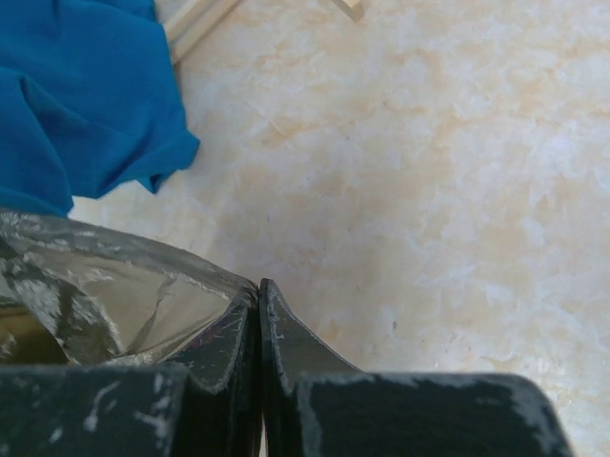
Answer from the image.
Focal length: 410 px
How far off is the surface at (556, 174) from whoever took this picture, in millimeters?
347 mm.
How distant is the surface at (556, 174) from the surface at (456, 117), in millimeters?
93 mm.
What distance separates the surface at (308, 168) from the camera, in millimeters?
413 mm.
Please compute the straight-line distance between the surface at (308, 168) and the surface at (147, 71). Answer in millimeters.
208 mm.
